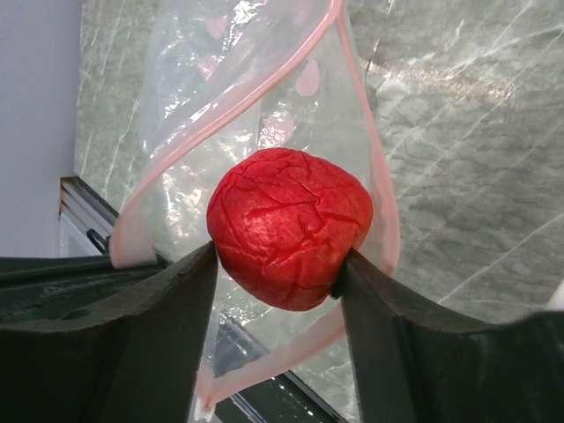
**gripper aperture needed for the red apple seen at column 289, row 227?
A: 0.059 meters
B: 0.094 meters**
A

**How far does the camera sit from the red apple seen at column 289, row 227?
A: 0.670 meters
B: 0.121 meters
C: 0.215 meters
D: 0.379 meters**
B

